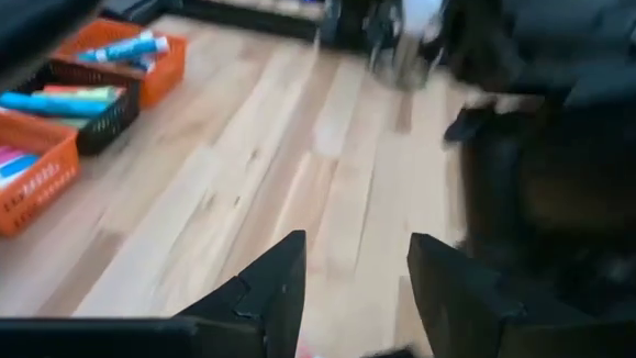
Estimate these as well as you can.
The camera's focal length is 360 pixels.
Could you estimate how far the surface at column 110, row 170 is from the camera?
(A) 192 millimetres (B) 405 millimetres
(B) 405 millimetres
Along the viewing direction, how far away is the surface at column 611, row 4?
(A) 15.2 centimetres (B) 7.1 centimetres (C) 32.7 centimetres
(A) 15.2 centimetres
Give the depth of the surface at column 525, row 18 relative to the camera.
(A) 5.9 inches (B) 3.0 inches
(A) 5.9 inches
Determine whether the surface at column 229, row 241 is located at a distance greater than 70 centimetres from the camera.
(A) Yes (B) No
(B) No
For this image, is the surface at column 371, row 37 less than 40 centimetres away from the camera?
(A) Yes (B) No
(B) No
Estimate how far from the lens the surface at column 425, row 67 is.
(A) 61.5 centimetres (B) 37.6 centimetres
(A) 61.5 centimetres
